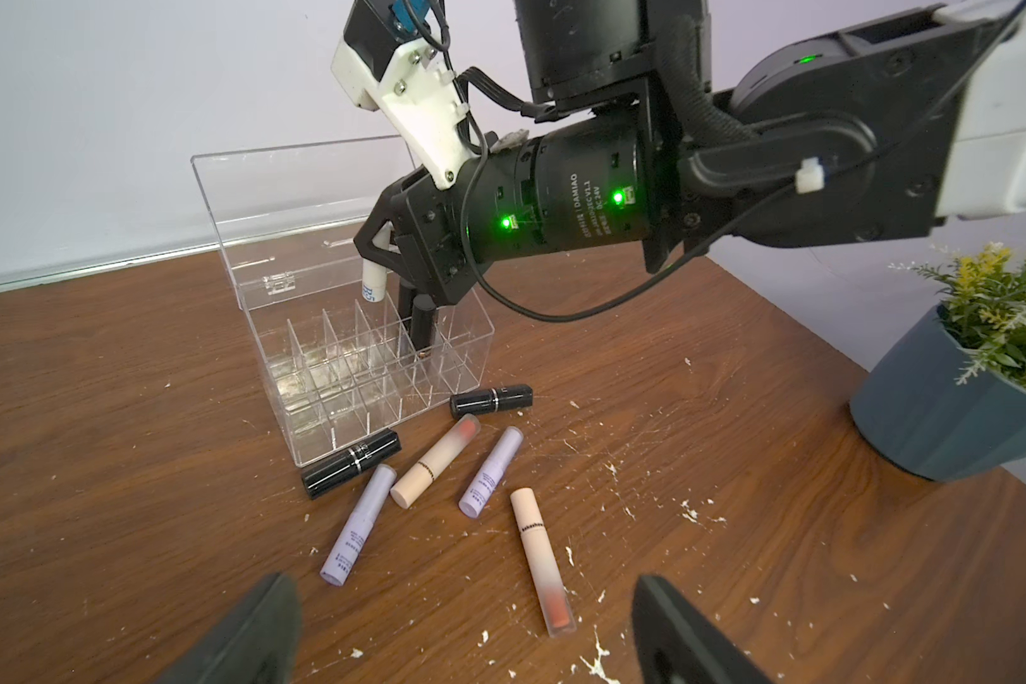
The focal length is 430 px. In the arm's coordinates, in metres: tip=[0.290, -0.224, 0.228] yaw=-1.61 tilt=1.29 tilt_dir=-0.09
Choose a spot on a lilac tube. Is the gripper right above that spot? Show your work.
Lilac tube: pixel (358, 524)
Where the gripper would land: below the picture
Error right in the picture ~ -0.040 m
Error up in the picture ~ 0.099 m
Picture right, in the arm's axes = (cos(yaw), sin(yaw)) = (cos(-1.61), sin(-1.61)) = (-0.039, -0.999)
Picture up, in the arm's axes = (-sin(yaw), cos(yaw)) = (0.999, -0.039)
Move = error right * picture right + error up * picture up = -0.040 * (-0.039, -0.999) + 0.099 * (0.999, -0.039) = (0.100, 0.036) m
New position = tip + move = (0.290, -0.224) + (0.100, 0.036) = (0.390, -0.188) m
Length of the move = sqrt(0.100**2 + 0.036**2) = 0.106 m
Lined up (within 0.02 m)? 0.106 >= 0.02, so no
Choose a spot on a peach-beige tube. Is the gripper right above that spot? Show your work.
Peach-beige tube: pixel (542, 563)
Where the gripper would land: below the picture
Error right in the picture ~ 0.089 m
Error up in the picture ~ 0.083 m
Picture right, in the arm's axes = (cos(yaw), sin(yaw)) = (cos(-1.61), sin(-1.61)) = (-0.039, -0.999)
Picture up, in the arm's axes = (-sin(yaw), cos(yaw)) = (0.999, -0.039)
Move = error right * picture right + error up * picture up = 0.089 * (-0.039, -0.999) + 0.083 * (0.999, -0.039) = (0.079, -0.092) m
New position = tip + move = (0.290, -0.224) + (0.079, -0.092) = (0.369, -0.316) m
Length of the move = sqrt(0.079**2 + (-0.092)**2) = 0.121 m
Lined up (within 0.02 m)? 0.121 >= 0.02, so no
